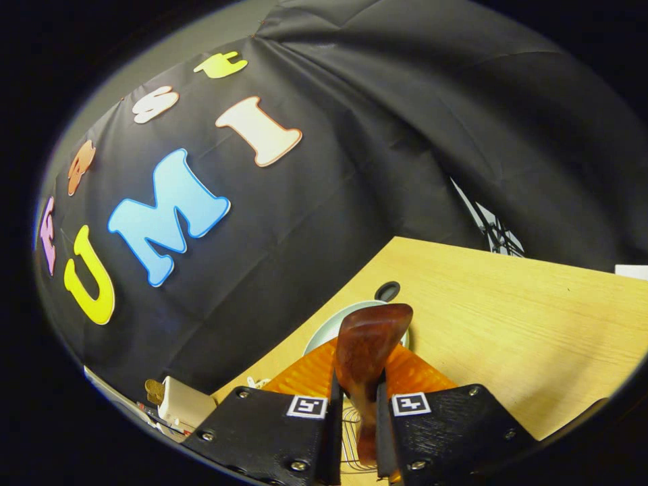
Distance of the table at (531,324) from the lens? I need it in centimetres. Roughly is fine.

13

Distance of the pale plate at (329,331) from the lens? I need it in centimetres. Roughly is fine.

36

Distance of the wooden spoon at (368,351) from the lens? I need it in centimetres. Roughly is fine.

7

Distance of point (415,113) from the lens? I need it in centimetres. Roughly is fine.

44

